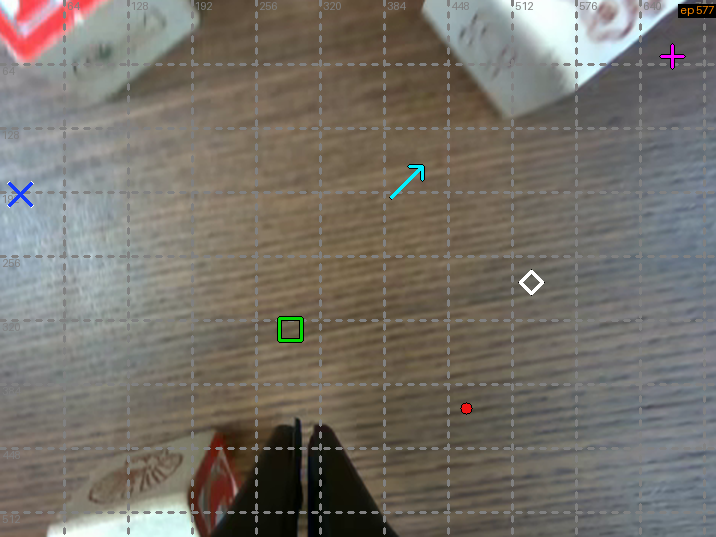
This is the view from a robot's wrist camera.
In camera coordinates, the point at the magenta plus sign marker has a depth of 11.2 centimeters.
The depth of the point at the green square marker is 11.6 centimeters.
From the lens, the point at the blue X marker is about 10.8 centimeters away.
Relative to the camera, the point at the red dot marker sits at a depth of 12.2 centimeters.
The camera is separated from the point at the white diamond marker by 11.8 centimeters.
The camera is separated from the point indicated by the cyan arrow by 11.2 centimeters.
